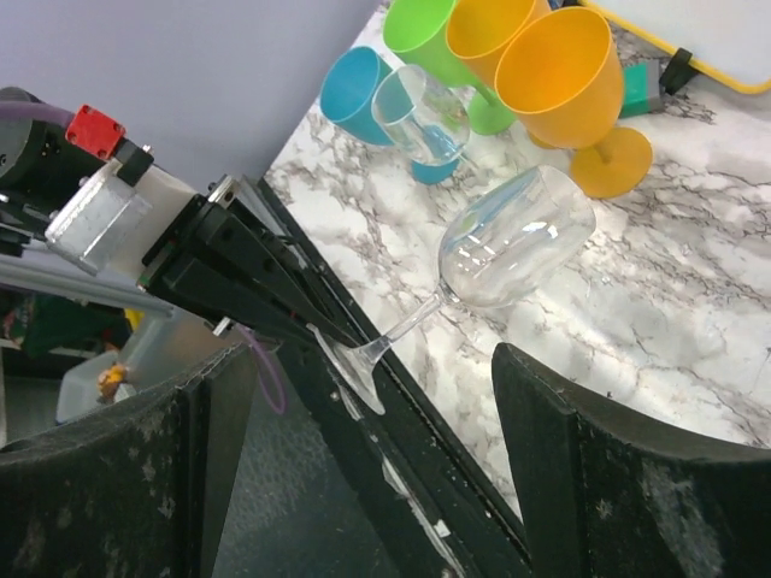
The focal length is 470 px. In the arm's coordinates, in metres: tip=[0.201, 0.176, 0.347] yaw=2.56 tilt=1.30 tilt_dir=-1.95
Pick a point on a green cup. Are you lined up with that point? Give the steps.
Green cup: at (416, 23)
Going straight down, the gripper lands at: (622, 422)
Gap right in the image: about -0.092 m
Gap up in the image: about 0.389 m
Image right, in the arm's axes = (cos(yaw), sin(yaw)) = (cos(2.56), sin(2.56)) = (-0.836, 0.549)
Image up, in the arm's axes = (-sin(yaw), cos(yaw)) = (-0.549, -0.836)
Move = gap right * image right + gap up * image up = -0.092 * (-0.836, 0.549) + 0.389 * (-0.549, -0.836) = (-0.137, -0.376) m
Target = tip + move = (0.201, 0.176) + (-0.137, -0.376) = (0.064, -0.200) m
Length of the move = sqrt((-0.137)^2 + (-0.376)^2) = 0.400 m
Lined up (within 0.02 m)? 0.400 >= 0.02, so no
